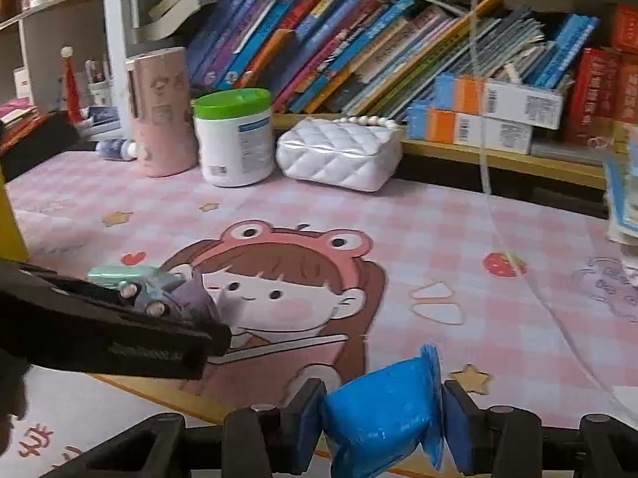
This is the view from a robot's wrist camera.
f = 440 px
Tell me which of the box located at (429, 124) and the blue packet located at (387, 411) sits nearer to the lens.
The blue packet.

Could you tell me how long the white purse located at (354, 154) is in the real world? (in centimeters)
13.7 cm.

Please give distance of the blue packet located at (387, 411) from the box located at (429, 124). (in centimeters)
43.9 cm.

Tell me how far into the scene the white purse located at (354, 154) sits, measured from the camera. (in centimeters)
43.0 cm.

